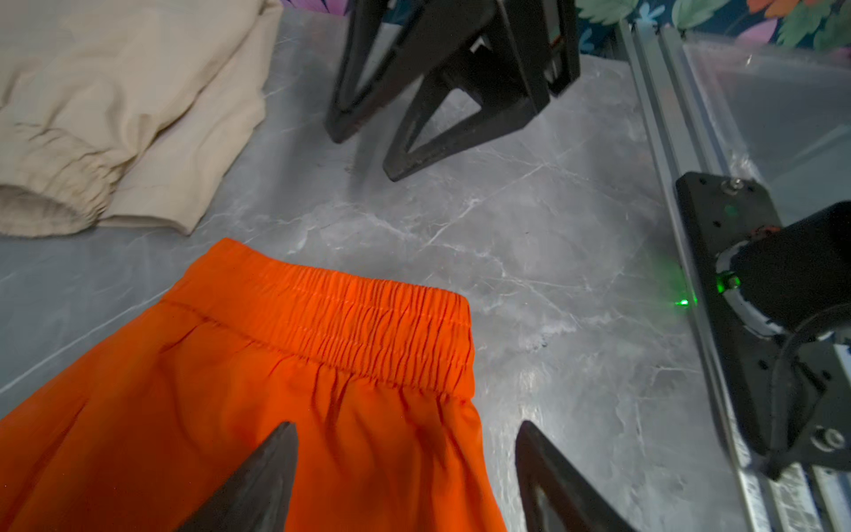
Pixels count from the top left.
If you measured the gathered elastic waistband at (388,331) with a tape, what would you get along its longest side (centimeters)?
=> 16.1
The orange cloth at (267,342) is how far from the camera (centimeters)?
=> 15.3
